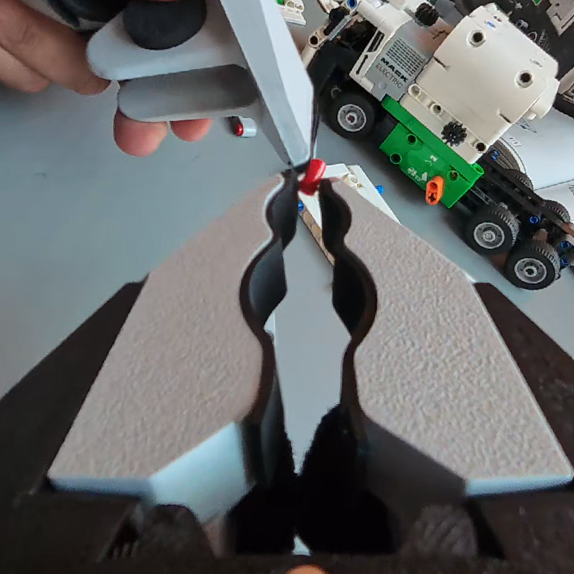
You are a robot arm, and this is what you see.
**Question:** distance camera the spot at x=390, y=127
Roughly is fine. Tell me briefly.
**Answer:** I'd say 301 millimetres.

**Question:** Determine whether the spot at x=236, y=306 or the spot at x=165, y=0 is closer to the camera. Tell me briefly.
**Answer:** The spot at x=236, y=306, I think.

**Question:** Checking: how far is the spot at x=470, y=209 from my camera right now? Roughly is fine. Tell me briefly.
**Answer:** About 323 millimetres.

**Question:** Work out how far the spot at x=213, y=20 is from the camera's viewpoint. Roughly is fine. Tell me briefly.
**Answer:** Maybe 153 millimetres.

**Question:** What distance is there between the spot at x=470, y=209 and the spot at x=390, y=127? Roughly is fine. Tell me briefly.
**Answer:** Approximately 74 millimetres.

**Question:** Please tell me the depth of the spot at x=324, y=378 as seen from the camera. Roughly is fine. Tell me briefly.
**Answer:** Estimated at 224 millimetres.

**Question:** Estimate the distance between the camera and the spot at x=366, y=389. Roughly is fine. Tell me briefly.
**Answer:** The camera is 77 millimetres from the spot at x=366, y=389.

